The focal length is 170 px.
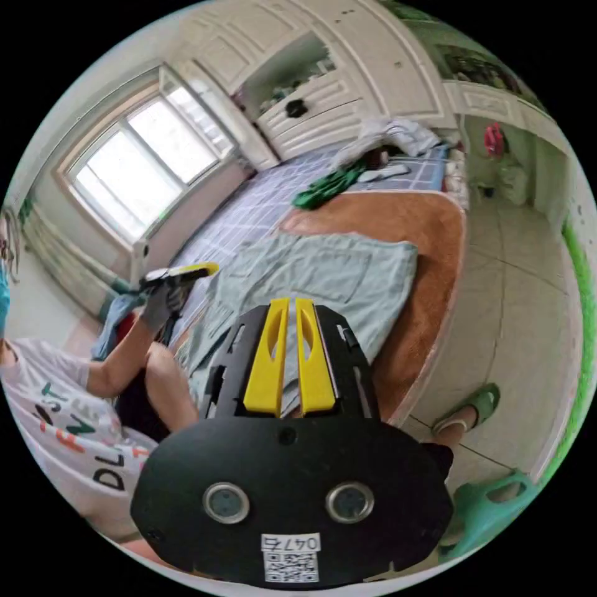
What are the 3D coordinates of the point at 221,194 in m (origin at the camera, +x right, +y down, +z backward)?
(-1.119, -1.536, -2.061)

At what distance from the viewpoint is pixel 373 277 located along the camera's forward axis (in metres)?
0.379

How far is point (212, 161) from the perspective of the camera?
6.488ft

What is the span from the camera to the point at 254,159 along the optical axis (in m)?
1.788

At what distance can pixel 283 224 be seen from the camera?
31.32 inches

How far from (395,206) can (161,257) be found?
2471mm

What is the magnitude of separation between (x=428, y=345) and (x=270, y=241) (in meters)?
0.682

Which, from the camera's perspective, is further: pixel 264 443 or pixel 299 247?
pixel 299 247

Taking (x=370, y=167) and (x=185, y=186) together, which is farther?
(x=185, y=186)

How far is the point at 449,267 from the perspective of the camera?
301 mm

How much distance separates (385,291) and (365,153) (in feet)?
3.024

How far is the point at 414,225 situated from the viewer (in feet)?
1.349

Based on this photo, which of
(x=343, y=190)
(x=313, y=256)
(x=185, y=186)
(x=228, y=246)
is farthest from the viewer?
(x=185, y=186)

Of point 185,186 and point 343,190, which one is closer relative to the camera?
point 343,190

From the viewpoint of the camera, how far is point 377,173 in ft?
2.153

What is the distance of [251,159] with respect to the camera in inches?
71.88

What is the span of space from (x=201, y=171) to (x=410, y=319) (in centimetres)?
311.4

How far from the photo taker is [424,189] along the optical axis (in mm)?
474

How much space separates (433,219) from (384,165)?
1.894 feet

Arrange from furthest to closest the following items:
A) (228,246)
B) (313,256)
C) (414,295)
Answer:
(228,246)
(313,256)
(414,295)

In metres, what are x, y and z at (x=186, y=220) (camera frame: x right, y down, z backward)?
(-1.507, -1.089, -1.866)

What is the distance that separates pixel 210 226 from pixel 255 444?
7.309 ft

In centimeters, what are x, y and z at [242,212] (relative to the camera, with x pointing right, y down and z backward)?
(-49.1, -76.7, -132.9)
